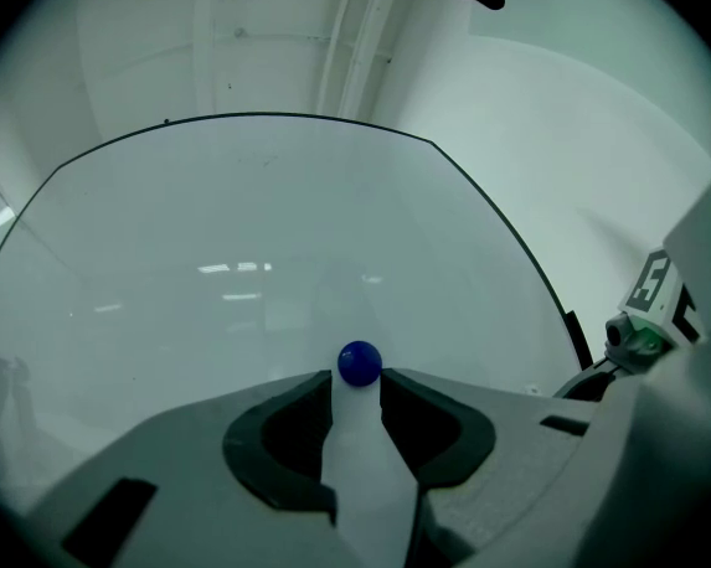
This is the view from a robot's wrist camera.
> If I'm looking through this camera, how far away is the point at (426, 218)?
about 231 millimeters
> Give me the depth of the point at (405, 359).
about 132 millimeters
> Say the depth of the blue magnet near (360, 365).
about 113 millimeters
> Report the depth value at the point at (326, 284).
about 147 millimeters
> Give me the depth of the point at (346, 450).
about 92 millimeters
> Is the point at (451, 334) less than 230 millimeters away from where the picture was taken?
yes
